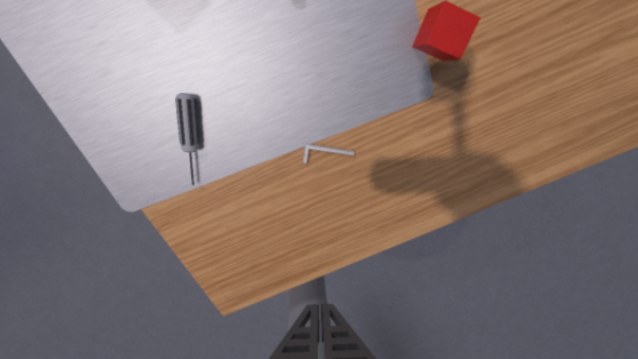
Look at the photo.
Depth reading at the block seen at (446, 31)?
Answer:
about 0.305 meters
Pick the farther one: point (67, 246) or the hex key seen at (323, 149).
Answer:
point (67, 246)
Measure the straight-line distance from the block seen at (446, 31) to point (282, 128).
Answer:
about 0.219 meters
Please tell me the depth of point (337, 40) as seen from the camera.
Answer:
about 0.343 meters
